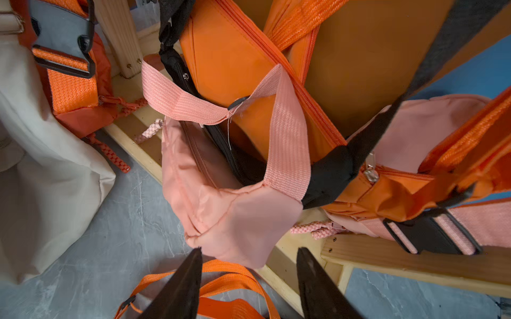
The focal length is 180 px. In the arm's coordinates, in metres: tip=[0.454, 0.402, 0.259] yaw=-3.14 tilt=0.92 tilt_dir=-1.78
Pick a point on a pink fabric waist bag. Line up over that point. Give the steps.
Pink fabric waist bag: at (235, 215)
Where the gripper would land: (234, 253)
Offset right in the picture ≈ -0.005 m
Offset up in the picture ≈ 0.023 m
Picture right, in the arm's axes = (cos(yaw), sin(yaw)) = (cos(-3.14), sin(-3.14)) = (-1.000, -0.002)
Picture up, in the arm's axes = (-sin(yaw), cos(yaw)) = (0.002, -1.000)
Move = offset right × picture right + offset up × picture up = -0.005 × (-1.000, -0.002) + 0.023 × (0.002, -1.000) = (0.005, -0.023) m
Target = tip + move = (0.454, 0.402) + (0.005, -0.023) = (0.459, 0.379) m
Length of the move = √(0.005² + (-0.023)²) = 0.024 m
Lined up before moving (within 0.02 m)? 0.024 ≥ 0.02, so no
